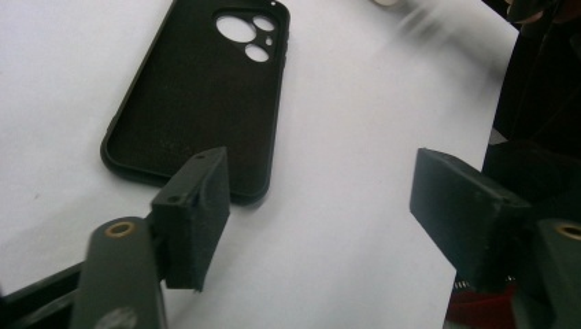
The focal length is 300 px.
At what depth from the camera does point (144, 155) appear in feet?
0.466

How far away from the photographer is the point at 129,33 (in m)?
0.176

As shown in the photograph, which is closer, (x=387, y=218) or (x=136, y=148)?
(x=136, y=148)

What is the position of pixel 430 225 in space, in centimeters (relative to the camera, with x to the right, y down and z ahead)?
(4.4, 1.9, 9.1)

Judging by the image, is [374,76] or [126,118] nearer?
[126,118]

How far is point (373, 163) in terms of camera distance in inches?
7.88

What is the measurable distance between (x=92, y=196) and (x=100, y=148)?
0.023m

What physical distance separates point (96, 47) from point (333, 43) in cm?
17.4

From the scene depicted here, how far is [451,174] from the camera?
3.26 inches

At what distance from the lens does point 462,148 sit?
9.75 inches

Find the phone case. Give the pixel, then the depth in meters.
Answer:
(199, 103), 0.168 meters

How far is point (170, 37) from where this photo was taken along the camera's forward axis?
0.184 meters

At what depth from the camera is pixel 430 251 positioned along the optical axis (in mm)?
182

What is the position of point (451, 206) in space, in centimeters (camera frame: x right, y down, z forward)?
(4.5, 1.2, 8.2)

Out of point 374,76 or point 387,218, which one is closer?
point 387,218

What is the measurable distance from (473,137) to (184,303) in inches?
10.40

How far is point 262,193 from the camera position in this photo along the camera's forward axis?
15.3 cm

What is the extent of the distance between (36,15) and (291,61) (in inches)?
5.93
